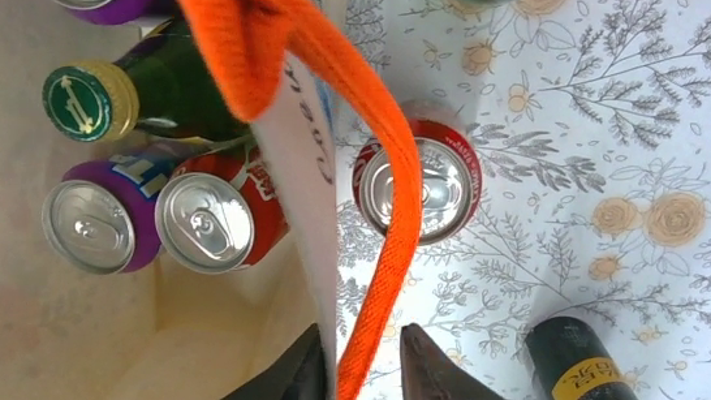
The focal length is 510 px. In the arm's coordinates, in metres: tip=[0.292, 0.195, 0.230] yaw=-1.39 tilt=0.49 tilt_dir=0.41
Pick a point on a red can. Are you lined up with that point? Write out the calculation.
Red can: pixel (222, 220)
Spot straight below the gripper: (364, 323)
Offset right in the image ≈ -0.087 m
Offset up in the image ≈ -0.007 m (measured in the arm's xy plane; from this camera angle, the point appears above the landing spot)
Image right, in the arm's axes = (cos(yaw), sin(yaw)) = (cos(-1.39), sin(-1.39)) = (0.180, -0.984)
Image up, in the arm's axes = (-sin(yaw), cos(yaw)) = (0.984, 0.180)
Move = offset right · image right + offset up · image up = -0.087 · (0.180, -0.984) + (-0.007) · (0.984, 0.180) = (-0.023, 0.084) m
Target = tip + move = (0.292, 0.195) + (-0.023, 0.084) = (0.269, 0.279) m
Length of the move = √((-0.023)² + 0.084²) = 0.087 m
Lined up (within 0.02 m)? 0.087 ≥ 0.02, so no
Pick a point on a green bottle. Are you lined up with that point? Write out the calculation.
Green bottle: pixel (134, 87)
Spot straight below the gripper: (364, 323)
Offset right in the image ≈ -0.096 m
Offset up in the image ≈ 0.061 m
Image right, in the arm's axes = (cos(yaw), sin(yaw)) = (cos(-1.39), sin(-1.39)) = (0.180, -0.984)
Image up, in the arm's axes = (-sin(yaw), cos(yaw)) = (0.984, 0.180)
Move = offset right · image right + offset up · image up = -0.096 · (0.180, -0.984) + 0.061 · (0.984, 0.180) = (0.043, 0.105) m
Target = tip + move = (0.292, 0.195) + (0.043, 0.105) = (0.335, 0.300) m
Length of the move = √(0.043² + 0.105²) = 0.113 m
Lined up (within 0.02 m)? 0.113 ≥ 0.02, so no
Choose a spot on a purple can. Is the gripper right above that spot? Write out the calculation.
Purple can: pixel (97, 220)
Spot straight below the gripper: (364, 323)
Offset right in the image ≈ -0.155 m
Offset up in the image ≈ -0.008 m (measured in the arm's xy plane; from this camera angle, the point appears above the landing spot)
Image right, in the arm's axes = (cos(yaw), sin(yaw)) = (cos(-1.39), sin(-1.39)) = (0.180, -0.984)
Image up, in the arm's axes = (-sin(yaw), cos(yaw)) = (0.984, 0.180)
Move = offset right · image right + offset up · image up = -0.155 · (0.180, -0.984) + (-0.008) · (0.984, 0.180) = (-0.036, 0.151) m
Target = tip + move = (0.292, 0.195) + (-0.036, 0.151) = (0.256, 0.346) m
Length of the move = √((-0.036)² + 0.151²) = 0.155 m
Lined up (within 0.02 m)? 0.155 ≥ 0.02, so no
